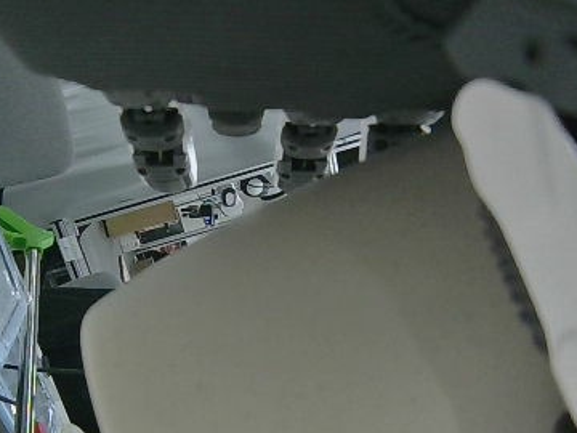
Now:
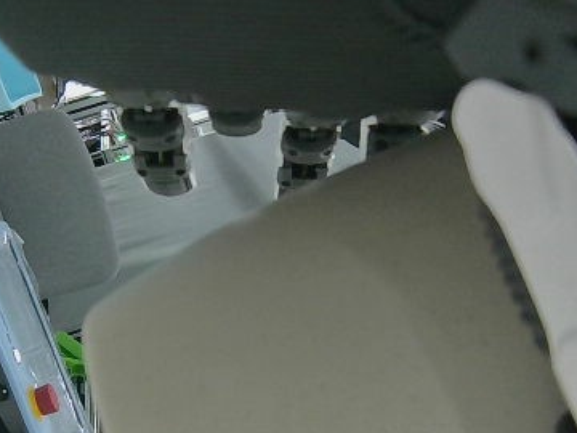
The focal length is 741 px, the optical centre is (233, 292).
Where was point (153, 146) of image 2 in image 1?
on the gripper
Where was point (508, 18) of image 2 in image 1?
on the gripper
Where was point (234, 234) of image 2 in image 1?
moved
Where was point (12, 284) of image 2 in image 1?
out of view
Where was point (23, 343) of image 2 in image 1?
out of view
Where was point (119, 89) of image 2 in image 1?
on the gripper
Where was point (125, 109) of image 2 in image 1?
on the gripper
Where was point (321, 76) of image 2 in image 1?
on the gripper
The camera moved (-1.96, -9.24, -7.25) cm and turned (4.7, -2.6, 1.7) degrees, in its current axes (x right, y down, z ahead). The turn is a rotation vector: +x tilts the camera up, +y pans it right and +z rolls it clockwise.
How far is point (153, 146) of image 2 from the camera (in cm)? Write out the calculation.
Same point in image 1: it moves with the camera, so can't triangulate
Depth ≈ 17.1 cm
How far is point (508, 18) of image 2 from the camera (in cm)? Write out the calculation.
Same point in image 1: it moves with the camera, so can't triangulate
Depth ≈ 6.5 cm
